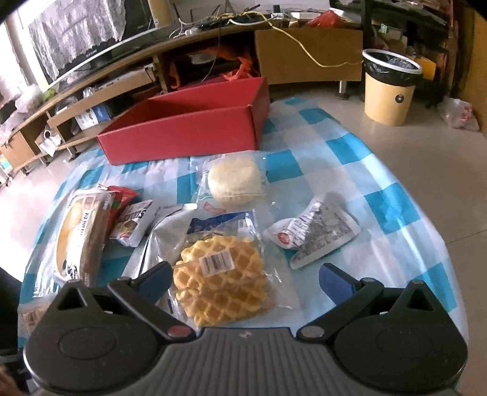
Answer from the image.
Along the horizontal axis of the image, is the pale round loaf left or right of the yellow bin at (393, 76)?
left
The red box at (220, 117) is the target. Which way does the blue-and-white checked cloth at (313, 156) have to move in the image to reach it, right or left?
left
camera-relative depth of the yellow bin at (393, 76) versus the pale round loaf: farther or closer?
farther
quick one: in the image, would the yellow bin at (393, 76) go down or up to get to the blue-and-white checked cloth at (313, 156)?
down
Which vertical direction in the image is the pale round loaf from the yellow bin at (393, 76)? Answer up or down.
down
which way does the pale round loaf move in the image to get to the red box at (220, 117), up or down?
up
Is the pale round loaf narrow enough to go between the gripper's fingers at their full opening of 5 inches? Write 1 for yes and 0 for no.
1
